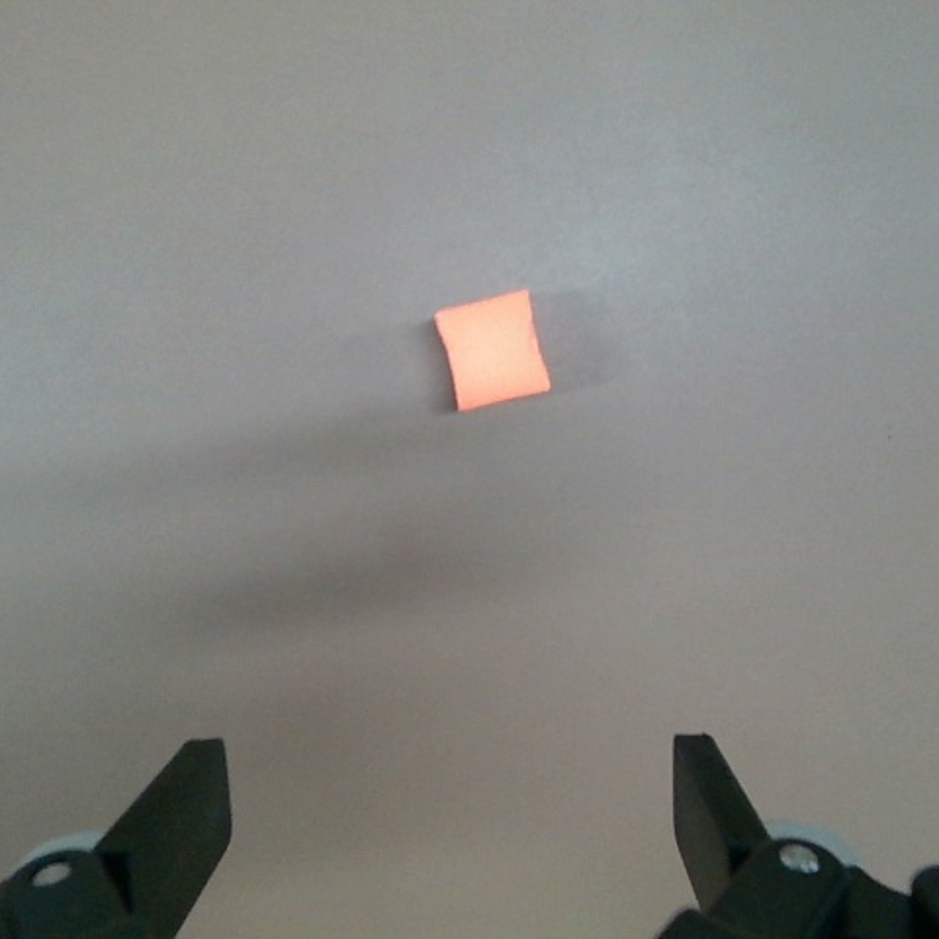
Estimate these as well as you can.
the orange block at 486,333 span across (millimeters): 57
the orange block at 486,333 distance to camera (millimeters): 478
